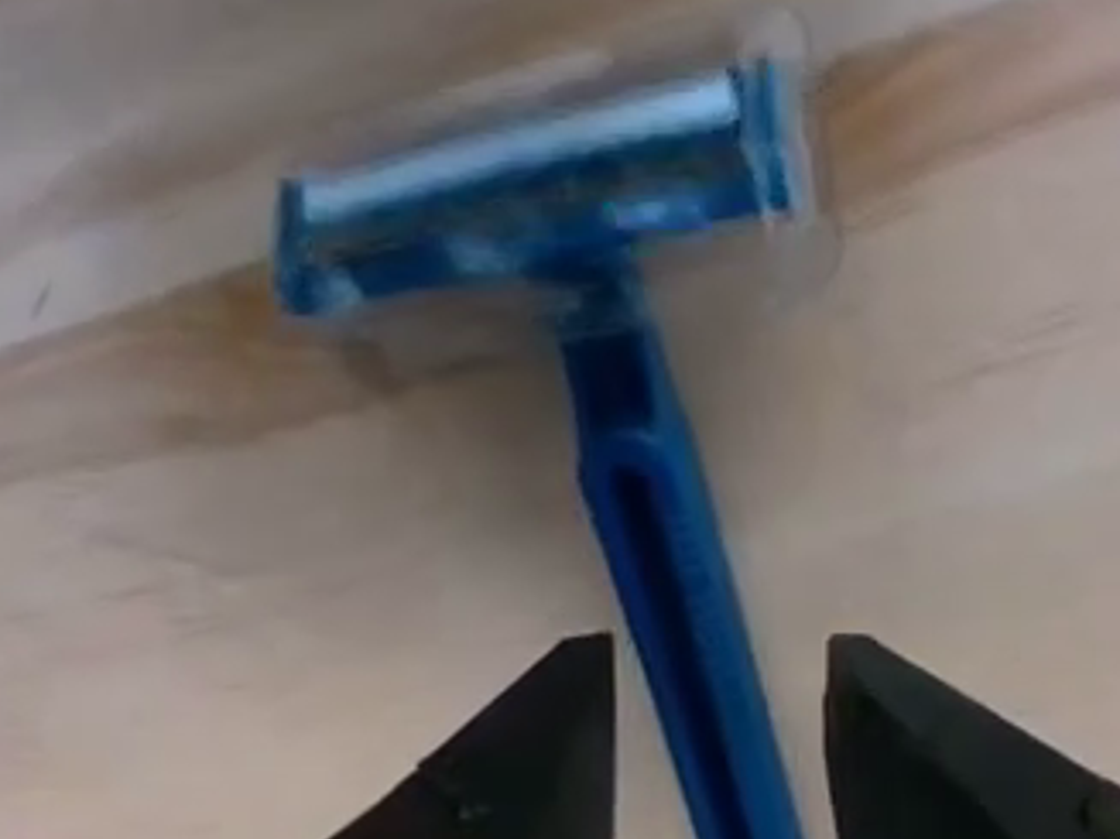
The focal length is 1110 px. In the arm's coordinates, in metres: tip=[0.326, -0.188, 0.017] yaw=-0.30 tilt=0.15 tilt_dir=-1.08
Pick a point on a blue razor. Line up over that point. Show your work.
Blue razor: at (522, 203)
Going straight down, the gripper lands at: (713, 695)
Gap right in the image ≈ -0.017 m
Gap up in the image ≈ 0.049 m
Image right, in the arm's axes = (cos(yaw), sin(yaw)) = (cos(-0.30), sin(-0.30)) = (0.955, -0.296)
Image up, in the arm's axes = (-sin(yaw), cos(yaw)) = (0.296, 0.955)
Move = gap right · image right + gap up · image up = -0.017 · (0.955, -0.296) + 0.049 · (0.296, 0.955) = (-0.002, 0.052) m
Target = tip + move = (0.326, -0.188) + (-0.002, 0.052) = (0.324, -0.136) m
Length of the move = √((-0.002)² + 0.052²) = 0.052 m
Lined up before the move (within 0.02 m)? 0.052 ≥ 0.02, so no
